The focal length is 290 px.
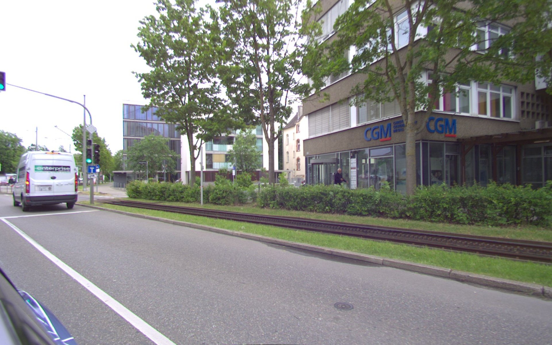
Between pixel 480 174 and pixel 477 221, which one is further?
pixel 480 174

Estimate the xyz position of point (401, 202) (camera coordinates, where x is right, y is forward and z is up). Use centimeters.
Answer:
(417, 920, -96)

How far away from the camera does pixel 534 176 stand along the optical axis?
668 inches

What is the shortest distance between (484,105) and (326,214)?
1198cm

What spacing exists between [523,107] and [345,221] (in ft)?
49.1

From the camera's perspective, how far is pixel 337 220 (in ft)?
32.2

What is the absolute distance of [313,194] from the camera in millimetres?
11149

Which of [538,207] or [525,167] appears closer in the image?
[538,207]

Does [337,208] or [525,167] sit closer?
[337,208]

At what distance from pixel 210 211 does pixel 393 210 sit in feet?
26.8

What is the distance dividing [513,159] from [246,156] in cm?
2856

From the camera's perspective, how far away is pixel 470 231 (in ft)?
24.5

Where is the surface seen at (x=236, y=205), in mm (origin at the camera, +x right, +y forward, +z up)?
(-1757, 14369, -1643)

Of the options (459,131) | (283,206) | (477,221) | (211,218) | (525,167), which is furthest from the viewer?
(525,167)

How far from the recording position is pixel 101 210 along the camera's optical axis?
45.5ft

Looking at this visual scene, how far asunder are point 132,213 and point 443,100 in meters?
15.5

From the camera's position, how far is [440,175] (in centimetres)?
1493

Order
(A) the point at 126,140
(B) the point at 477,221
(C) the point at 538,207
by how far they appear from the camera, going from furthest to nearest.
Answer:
(A) the point at 126,140 > (B) the point at 477,221 > (C) the point at 538,207

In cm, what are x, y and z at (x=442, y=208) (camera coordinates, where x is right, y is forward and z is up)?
(509, 856, -108)

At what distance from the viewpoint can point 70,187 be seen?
1351 cm

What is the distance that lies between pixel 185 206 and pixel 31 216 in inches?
262

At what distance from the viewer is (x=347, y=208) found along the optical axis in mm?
10727

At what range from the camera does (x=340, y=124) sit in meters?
19.3
